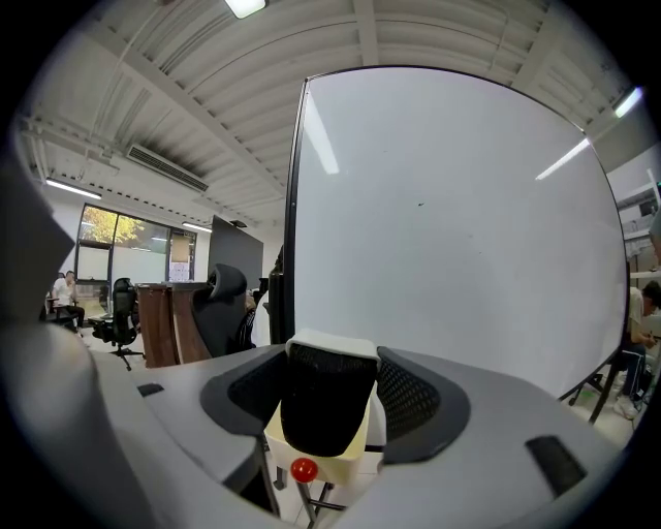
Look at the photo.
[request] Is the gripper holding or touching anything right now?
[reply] I can't clearly make out the gripper's jaws, so I can't tell if it's holding or touching anything.
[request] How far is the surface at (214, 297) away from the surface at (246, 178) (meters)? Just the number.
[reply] 1.876
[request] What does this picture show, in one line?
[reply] A wide fisheye shot of an office with a big blank whiteboard, office chairs, a couple of seated people and a grey desk surface up front.
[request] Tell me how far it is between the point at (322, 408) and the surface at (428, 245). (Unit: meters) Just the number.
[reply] 0.221
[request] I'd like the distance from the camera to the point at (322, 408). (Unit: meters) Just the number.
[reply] 0.082
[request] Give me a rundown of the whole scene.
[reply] It's a fisheye view of an open office with a white corrugated ceiling, strip lights and a large whiteboard on the right. A grey desk surface runs across the foreground with a black and white device in the middle that has a red ball on it. Office chairs, wooden furniture and a seated person by the windows are on the left, and another person sits at the far right edge.
